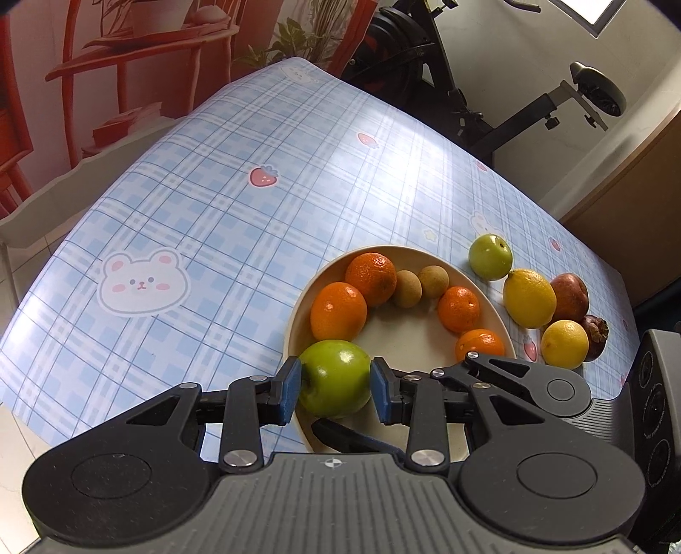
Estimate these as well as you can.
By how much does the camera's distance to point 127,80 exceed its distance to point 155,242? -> Roughly 0.250 m.
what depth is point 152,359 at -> Roughly 0.170 m.
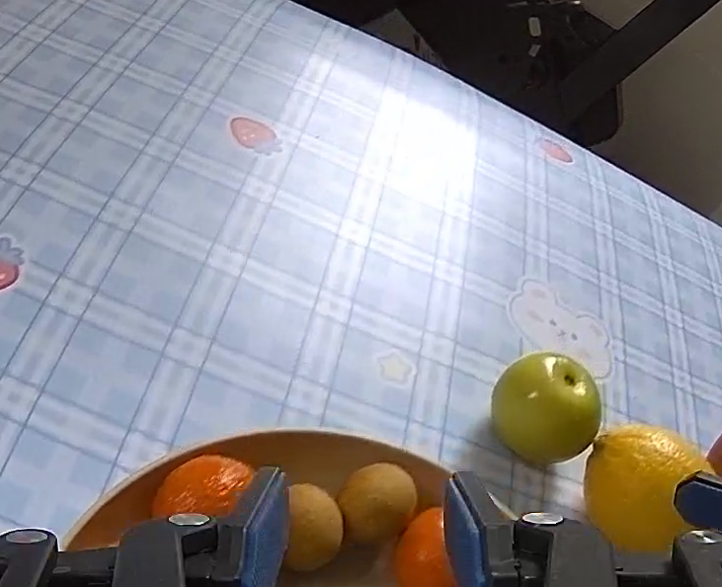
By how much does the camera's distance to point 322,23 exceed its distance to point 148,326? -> Roughly 0.205 m.
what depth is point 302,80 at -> Roughly 0.420 m.
